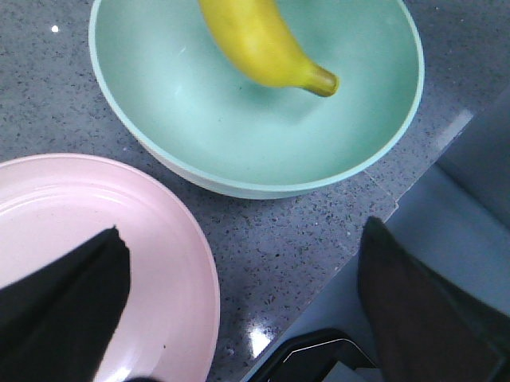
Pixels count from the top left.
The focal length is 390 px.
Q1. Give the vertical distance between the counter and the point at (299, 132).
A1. The point at (299, 132) is 22mm above the counter.

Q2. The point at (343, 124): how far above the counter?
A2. Measured up from the counter, the point at (343, 124) is at 43mm.

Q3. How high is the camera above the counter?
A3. The lens's height over the counter is 271mm.

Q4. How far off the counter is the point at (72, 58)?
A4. The point at (72, 58) is 0mm above the counter.

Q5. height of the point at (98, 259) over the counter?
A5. Measured up from the counter, the point at (98, 259) is at 173mm.

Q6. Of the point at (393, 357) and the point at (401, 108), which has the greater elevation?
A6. Of the point at (393, 357) and the point at (401, 108), the point at (393, 357) is higher.

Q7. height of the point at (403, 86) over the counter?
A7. Measured up from the counter, the point at (403, 86) is at 83mm.

